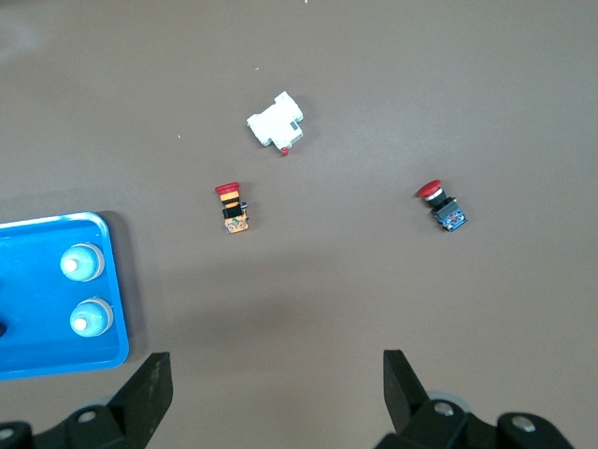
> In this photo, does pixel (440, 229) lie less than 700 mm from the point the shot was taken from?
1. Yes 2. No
1
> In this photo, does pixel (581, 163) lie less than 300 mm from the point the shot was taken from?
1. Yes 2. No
2
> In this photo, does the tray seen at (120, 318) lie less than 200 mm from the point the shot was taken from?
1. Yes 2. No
2
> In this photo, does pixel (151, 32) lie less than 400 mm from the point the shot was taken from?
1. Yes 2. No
2
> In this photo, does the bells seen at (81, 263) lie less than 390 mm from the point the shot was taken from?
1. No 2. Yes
1
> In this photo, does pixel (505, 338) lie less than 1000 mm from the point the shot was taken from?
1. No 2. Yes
2
